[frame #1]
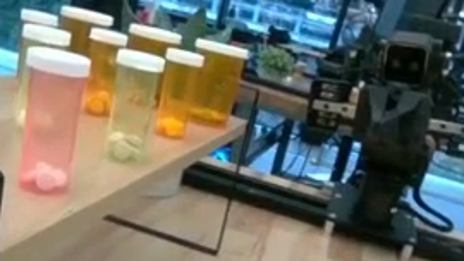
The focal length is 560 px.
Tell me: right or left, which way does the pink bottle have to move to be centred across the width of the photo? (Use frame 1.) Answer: right
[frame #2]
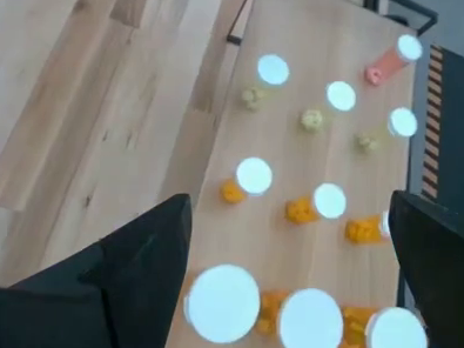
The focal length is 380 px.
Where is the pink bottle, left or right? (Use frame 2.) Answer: right
